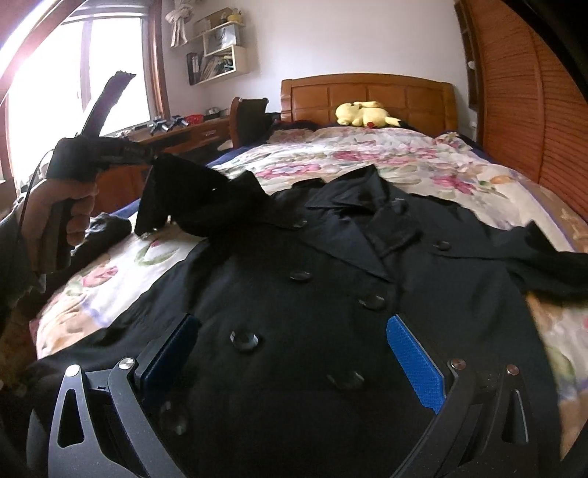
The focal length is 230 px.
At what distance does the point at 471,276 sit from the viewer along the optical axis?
0.181m

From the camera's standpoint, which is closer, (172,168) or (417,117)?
(172,168)

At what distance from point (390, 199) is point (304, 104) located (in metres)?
1.655

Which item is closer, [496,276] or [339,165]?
[496,276]

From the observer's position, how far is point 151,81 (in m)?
1.246

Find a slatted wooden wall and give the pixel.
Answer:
(533, 110)

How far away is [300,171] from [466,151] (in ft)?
3.269

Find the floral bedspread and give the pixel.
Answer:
(368, 154)

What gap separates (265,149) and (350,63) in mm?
1105

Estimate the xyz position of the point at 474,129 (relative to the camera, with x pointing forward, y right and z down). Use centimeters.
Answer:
(117.9, 136.0, -94.7)

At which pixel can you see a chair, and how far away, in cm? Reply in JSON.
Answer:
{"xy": [250, 117], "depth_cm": 128.2}

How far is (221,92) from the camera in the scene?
176.1 cm

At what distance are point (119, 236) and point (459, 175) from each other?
0.954 metres

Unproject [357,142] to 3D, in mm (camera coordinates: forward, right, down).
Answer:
(1212, 369, -650)

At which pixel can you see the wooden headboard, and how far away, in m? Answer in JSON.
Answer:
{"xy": [368, 92], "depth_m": 1.378}

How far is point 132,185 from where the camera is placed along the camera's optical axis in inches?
39.65

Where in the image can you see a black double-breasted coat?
(330, 279)

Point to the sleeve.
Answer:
[184,194]

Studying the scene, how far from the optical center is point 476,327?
0.448ft

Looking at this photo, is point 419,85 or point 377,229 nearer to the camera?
point 377,229

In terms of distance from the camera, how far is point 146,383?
2.55 inches

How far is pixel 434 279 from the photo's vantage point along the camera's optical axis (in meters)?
0.190

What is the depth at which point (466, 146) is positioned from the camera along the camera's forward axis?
1001mm
